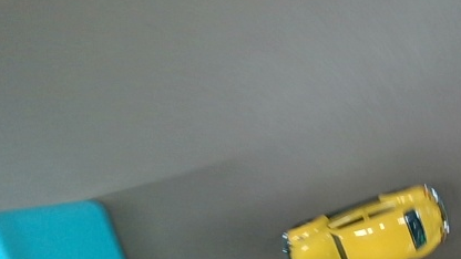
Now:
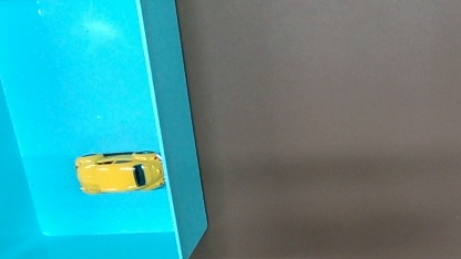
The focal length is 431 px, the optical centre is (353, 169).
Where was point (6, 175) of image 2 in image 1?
out of view
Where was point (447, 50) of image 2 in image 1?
out of view
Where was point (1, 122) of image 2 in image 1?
out of view
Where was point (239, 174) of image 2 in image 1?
out of view
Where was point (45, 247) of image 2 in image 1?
out of view
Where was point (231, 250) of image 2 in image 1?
out of view
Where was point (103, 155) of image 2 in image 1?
out of view
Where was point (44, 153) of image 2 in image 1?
out of view
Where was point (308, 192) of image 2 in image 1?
out of view
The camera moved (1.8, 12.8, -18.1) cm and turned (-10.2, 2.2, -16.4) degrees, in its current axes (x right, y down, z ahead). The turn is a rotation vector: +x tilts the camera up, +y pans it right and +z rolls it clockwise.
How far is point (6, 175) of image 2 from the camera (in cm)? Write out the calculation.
In image 1: out of view, so can't triangulate
Depth by eye ≈ 50.7 cm
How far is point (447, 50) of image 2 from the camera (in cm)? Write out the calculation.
In image 1: out of view, so can't triangulate
Depth by eye ≈ 48.2 cm
